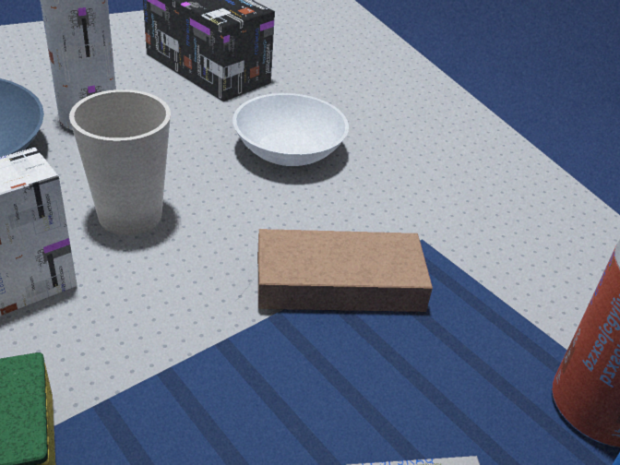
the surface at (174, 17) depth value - 71 centimetres
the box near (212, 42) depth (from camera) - 68 centimetres
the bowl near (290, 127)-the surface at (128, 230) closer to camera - the surface at (128, 230)
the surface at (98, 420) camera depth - 42 centimetres
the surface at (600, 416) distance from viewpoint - 42 centimetres
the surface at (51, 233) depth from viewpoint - 46 centimetres
